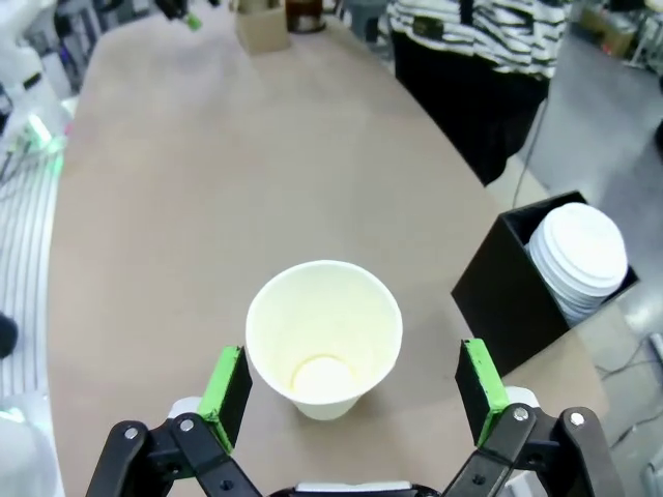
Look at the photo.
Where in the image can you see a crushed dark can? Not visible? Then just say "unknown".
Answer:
unknown
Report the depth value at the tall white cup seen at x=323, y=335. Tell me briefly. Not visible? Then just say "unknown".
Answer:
Maybe 31.4 centimeters.
